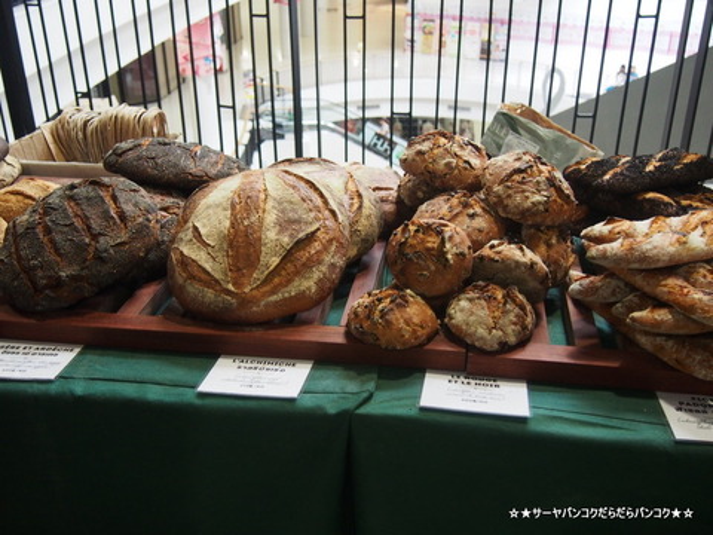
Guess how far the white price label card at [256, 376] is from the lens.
3.9 feet
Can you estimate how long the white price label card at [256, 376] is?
0.5 feet
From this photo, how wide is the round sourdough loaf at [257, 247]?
0.8 feet
